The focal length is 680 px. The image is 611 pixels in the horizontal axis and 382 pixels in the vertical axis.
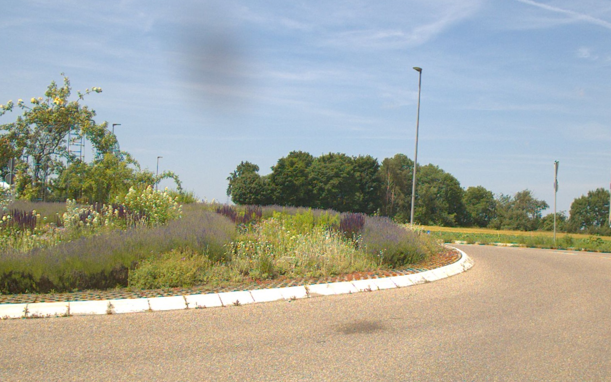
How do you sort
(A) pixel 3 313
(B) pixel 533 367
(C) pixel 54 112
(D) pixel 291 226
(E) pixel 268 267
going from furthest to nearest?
(C) pixel 54 112 > (D) pixel 291 226 > (E) pixel 268 267 > (A) pixel 3 313 > (B) pixel 533 367

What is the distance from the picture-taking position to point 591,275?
49.0 ft

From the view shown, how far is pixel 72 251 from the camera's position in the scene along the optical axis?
1045cm

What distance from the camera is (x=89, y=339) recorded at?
299 inches

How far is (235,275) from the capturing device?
1144cm

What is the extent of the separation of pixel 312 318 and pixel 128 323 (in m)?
2.32

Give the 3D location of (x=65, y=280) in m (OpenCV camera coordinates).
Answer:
(-3.46, 1.23, 9.96)

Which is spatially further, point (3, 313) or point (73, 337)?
point (3, 313)

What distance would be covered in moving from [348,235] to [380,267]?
242cm

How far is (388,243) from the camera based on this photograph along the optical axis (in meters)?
13.7

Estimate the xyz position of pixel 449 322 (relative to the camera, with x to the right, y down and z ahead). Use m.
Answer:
(1.89, 1.66, 8.83)

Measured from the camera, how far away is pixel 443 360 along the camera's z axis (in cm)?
666

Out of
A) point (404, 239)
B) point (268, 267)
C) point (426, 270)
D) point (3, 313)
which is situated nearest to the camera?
point (3, 313)

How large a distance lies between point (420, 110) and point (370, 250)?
69.3ft

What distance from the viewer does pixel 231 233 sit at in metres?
13.4

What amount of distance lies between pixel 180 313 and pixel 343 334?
248 cm

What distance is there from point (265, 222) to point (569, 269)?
25.6ft

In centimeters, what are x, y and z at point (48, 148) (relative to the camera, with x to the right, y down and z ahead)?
(-743, -118, 2007)

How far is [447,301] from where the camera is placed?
34.2 ft

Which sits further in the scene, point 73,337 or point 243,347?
point 73,337

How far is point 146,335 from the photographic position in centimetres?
774

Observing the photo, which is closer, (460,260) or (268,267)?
(268,267)

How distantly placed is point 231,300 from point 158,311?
3.54 ft
